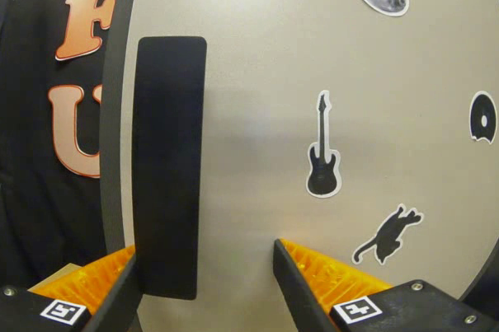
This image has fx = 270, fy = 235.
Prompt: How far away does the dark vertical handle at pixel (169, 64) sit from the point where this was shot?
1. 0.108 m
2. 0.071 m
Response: 1.

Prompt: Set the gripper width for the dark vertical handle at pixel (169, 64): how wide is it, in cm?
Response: 3.0 cm

